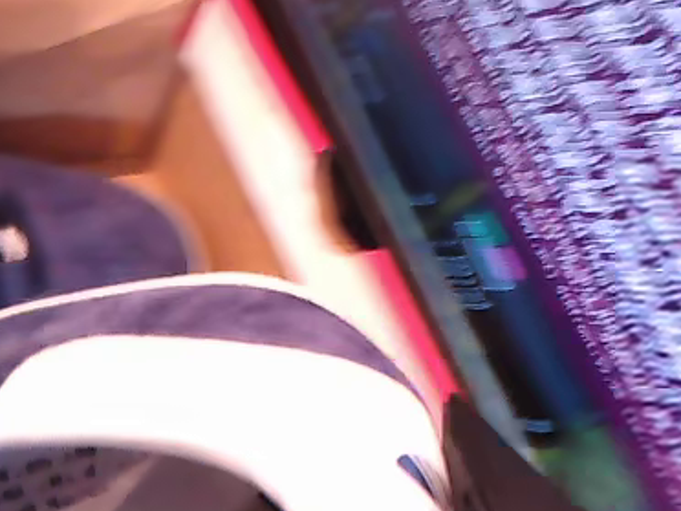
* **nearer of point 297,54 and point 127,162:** point 297,54
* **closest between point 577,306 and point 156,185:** point 577,306
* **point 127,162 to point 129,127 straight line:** 2.1 centimetres
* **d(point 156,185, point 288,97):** 9.4 centimetres
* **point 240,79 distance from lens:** 32.3 centimetres
